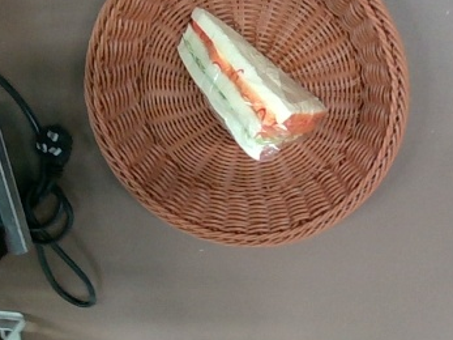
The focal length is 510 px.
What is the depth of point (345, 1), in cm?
44.3
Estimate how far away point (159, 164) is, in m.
0.506
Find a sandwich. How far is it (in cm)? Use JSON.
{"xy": [247, 85], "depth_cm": 40.5}
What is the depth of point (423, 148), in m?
0.521
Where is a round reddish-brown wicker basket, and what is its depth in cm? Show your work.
Position in the image: (142, 170)
Endpoints: (84, 86), (409, 86)
Span in the image = 409 - 84 = 325 px
Physical span ≈ 29.3 cm
Depth = focal length × physical span / span in the image = 510 × 29.3 / 325 = 46.0 cm
